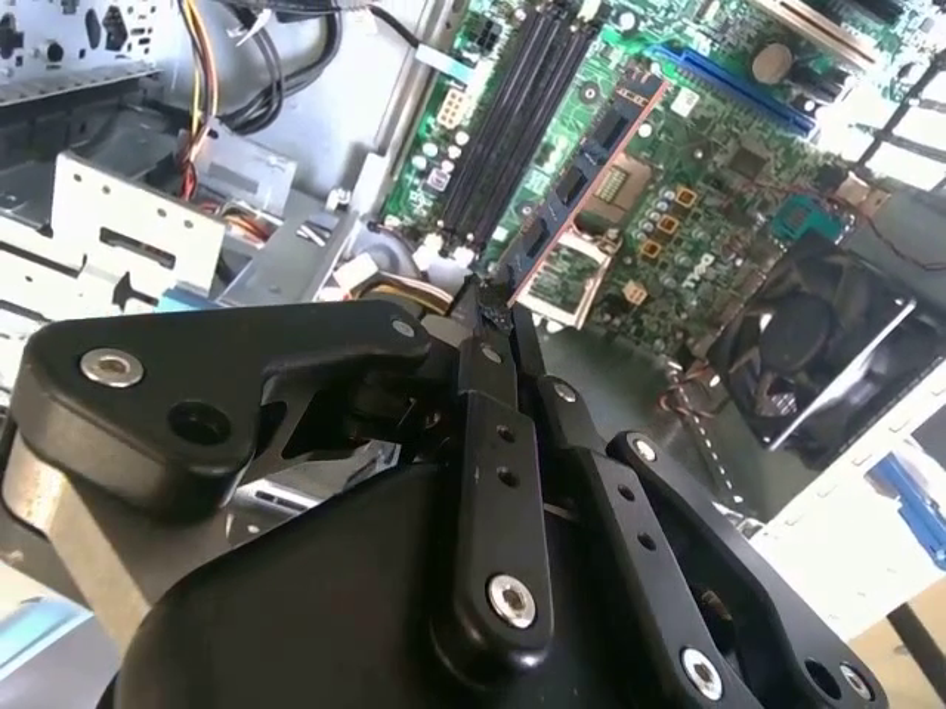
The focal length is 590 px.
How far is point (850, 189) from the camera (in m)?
0.329
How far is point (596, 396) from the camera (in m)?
0.336
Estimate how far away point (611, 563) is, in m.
0.079
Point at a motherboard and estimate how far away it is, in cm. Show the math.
Location: (639, 207)
Edge pixels: (396, 177), (859, 177)
Size in pixels = 859 - 396 = 463 px
Real size ~ 26.7 cm
Depth = focal length * real size / size in pixels = 590 * 26.7 / 463 = 34.0 cm
